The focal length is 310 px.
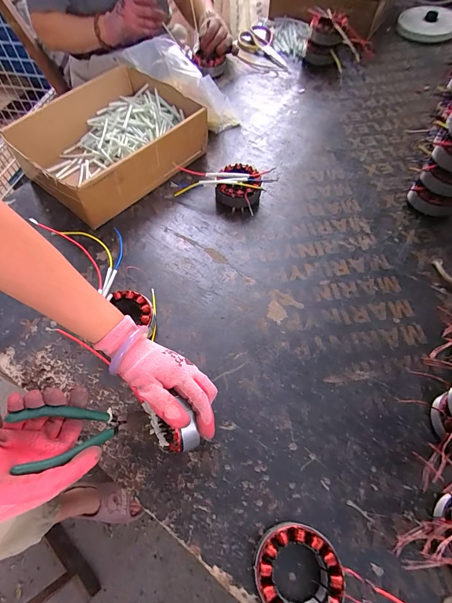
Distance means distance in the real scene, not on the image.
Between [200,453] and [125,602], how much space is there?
0.664m

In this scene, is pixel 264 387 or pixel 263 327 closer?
pixel 264 387

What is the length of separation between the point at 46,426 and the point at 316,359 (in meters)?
0.360

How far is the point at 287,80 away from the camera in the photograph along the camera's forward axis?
863 mm

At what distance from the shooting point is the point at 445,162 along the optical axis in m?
0.552

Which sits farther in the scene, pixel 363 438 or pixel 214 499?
pixel 363 438

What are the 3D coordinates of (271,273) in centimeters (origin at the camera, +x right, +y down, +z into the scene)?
(7.4, -4.3, 54.1)

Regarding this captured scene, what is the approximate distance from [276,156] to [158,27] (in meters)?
0.442

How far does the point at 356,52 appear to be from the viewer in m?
0.870

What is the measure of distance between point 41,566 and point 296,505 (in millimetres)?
818

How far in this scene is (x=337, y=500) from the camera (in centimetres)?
35.8

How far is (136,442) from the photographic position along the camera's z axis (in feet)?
1.258

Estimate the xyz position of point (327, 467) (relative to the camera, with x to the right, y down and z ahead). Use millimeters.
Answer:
(126, 209, 378)

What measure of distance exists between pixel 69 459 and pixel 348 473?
32.4 centimetres

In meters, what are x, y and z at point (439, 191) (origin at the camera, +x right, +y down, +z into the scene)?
(0.359, -0.180, 0.578)

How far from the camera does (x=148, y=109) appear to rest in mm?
676

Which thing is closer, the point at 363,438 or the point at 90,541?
the point at 363,438

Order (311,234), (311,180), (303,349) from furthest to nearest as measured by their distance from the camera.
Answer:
(311,180) → (311,234) → (303,349)

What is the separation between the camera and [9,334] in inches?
18.19

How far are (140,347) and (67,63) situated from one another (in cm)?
110.6

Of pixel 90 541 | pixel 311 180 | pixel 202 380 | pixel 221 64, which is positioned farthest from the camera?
pixel 221 64

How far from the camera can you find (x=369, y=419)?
41.2 centimetres

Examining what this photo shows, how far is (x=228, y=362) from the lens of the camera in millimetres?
452
